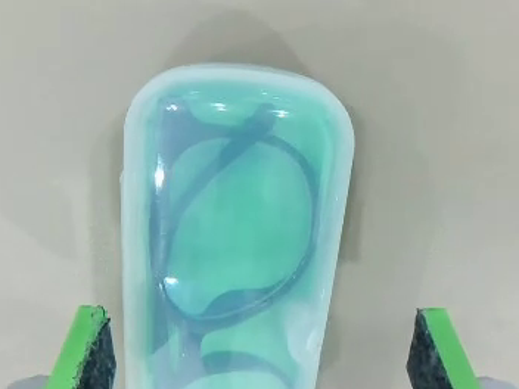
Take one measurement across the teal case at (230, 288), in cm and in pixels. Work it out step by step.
True span ≈ 6.7 cm
Endpoints: (121, 282), (331, 294)
Span in pixels = √((331 − 121)² + (294 − 282)²) = 210 px
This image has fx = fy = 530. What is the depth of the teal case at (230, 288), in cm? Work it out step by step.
Distance = focal length × true span ÷ span in pixels = 530 × 6.7 ÷ 210 = 16.9 cm
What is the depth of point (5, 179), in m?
0.161
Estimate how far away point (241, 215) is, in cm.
15.1
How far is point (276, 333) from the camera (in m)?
0.164
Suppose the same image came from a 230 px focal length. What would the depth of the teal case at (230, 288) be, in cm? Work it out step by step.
Distance = focal length × true span ÷ span in pixels = 230 × 6.7 ÷ 210 = 7.3 cm
